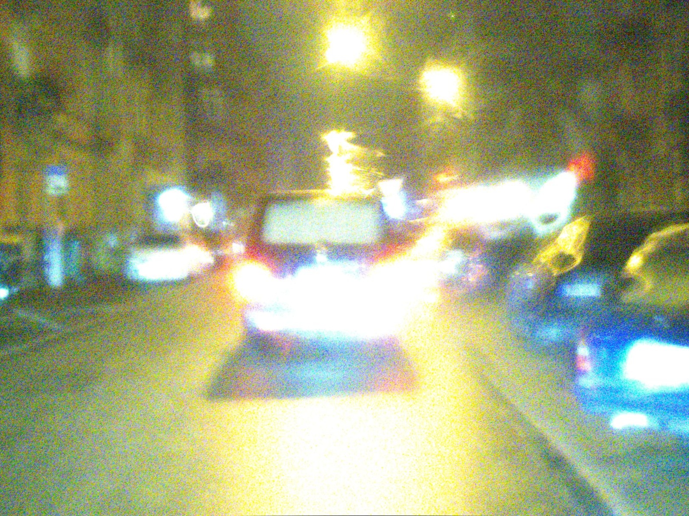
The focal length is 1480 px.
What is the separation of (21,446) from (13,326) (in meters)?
12.8

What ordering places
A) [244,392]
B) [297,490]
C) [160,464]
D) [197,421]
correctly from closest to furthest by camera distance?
[297,490] → [160,464] → [197,421] → [244,392]

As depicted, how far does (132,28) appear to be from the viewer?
180 feet

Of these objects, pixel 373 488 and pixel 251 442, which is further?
pixel 251 442

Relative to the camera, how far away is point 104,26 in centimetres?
4866

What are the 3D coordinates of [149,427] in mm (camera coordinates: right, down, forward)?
(-1481, 1280, 11219)

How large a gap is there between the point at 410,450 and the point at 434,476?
102 centimetres

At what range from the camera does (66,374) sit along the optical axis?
15058 millimetres

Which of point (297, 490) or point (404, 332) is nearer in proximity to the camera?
point (297, 490)

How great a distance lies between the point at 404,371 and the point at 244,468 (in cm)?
703

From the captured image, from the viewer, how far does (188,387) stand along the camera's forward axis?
13991 mm

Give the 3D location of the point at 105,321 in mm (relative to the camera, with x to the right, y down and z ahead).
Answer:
(-3833, 1020, 23724)

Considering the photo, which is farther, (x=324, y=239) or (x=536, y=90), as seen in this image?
(x=536, y=90)

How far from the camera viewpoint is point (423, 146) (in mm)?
64871

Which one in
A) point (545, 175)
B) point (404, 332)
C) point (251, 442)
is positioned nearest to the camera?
point (251, 442)

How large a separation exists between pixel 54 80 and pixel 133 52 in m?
19.1

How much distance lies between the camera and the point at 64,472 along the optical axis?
902 cm

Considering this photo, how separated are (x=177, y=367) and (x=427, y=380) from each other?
3.00m

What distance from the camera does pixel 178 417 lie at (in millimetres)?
11653

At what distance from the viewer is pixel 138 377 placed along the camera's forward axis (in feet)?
47.9

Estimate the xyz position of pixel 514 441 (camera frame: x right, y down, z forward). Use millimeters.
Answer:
(1240, 1336, 10770)

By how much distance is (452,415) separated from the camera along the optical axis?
1205 cm

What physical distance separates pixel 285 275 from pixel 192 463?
24.1 ft
